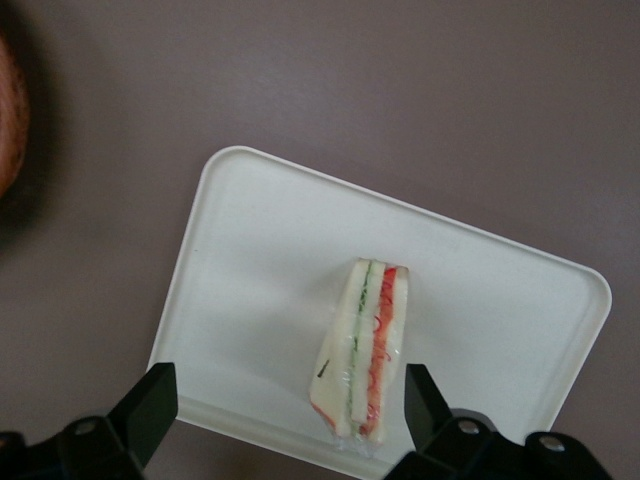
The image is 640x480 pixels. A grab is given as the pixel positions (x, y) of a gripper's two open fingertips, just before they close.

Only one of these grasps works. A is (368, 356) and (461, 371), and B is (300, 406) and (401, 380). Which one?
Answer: B

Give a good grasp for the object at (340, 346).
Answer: [[314, 342], [406, 359]]

